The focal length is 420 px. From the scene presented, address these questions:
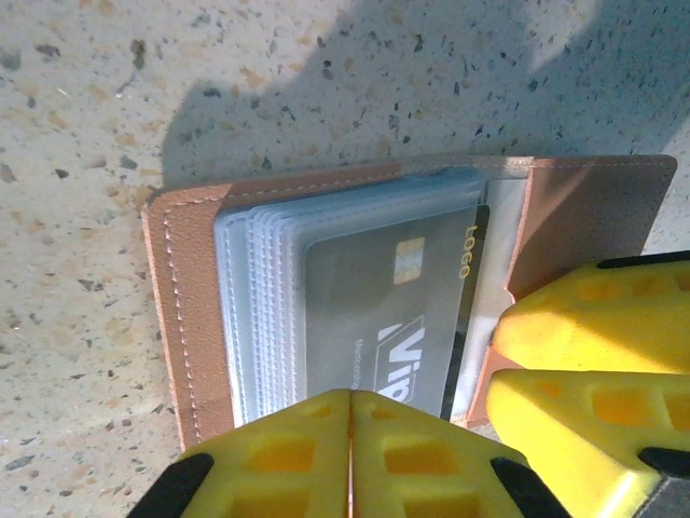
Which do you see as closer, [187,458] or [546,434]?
[187,458]

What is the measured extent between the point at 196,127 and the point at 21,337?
49mm

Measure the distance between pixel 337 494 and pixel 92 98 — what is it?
0.230 ft

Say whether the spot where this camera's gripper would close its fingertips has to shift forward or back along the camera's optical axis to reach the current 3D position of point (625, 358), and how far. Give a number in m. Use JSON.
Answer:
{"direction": "forward", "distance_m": 0.018}

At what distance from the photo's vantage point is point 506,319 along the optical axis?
128mm

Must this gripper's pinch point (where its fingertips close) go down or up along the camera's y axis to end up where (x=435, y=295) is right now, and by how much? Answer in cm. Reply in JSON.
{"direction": "up", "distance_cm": 2.5}

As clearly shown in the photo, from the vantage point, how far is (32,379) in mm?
79

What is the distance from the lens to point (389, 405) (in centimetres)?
8.1

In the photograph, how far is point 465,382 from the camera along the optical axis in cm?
13.6

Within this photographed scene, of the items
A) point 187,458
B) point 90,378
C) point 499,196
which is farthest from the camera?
point 499,196

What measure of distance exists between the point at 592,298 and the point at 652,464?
0.06m

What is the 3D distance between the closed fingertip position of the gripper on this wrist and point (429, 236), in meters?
0.04

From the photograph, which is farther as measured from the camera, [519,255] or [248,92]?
[519,255]

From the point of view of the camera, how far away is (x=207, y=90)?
0.07 meters

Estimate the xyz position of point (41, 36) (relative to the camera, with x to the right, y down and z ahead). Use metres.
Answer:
(-0.044, -0.032, 0.060)

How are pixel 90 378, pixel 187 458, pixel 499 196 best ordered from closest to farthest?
1. pixel 187 458
2. pixel 90 378
3. pixel 499 196

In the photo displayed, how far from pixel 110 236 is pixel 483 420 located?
0.453 feet

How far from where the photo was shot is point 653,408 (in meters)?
0.08

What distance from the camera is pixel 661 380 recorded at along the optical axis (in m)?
0.09

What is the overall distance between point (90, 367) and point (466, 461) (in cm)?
7.3

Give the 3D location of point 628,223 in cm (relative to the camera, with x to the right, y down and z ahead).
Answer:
(9.6, -1.2, 14.1)

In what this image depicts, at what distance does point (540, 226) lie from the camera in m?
0.12

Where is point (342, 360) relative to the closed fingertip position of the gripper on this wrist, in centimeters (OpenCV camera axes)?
(-0.2, -1.0, 0.7)

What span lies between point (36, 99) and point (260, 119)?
0.118ft

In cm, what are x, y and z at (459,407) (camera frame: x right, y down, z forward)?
(3.9, 5.0, 14.0)

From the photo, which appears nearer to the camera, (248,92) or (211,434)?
(248,92)

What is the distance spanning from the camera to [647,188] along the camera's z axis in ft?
0.45
